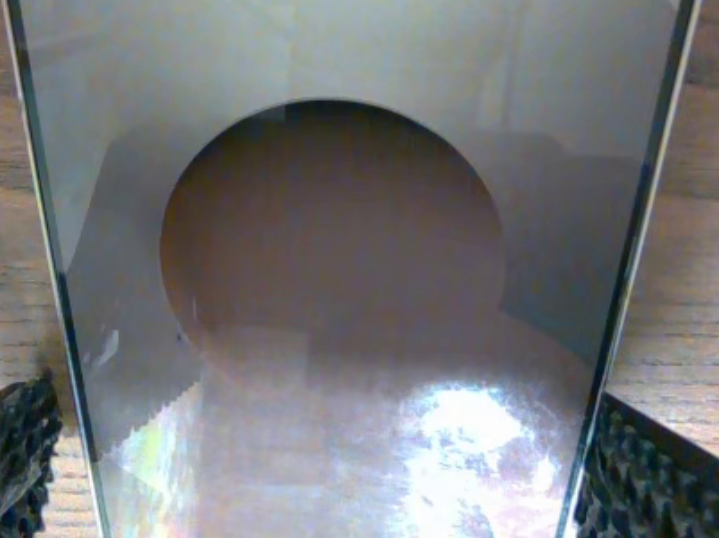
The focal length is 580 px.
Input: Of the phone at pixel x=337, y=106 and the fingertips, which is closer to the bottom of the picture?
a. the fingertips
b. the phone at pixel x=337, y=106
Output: a
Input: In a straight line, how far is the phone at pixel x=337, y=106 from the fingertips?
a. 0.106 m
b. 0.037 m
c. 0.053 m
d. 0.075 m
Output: c
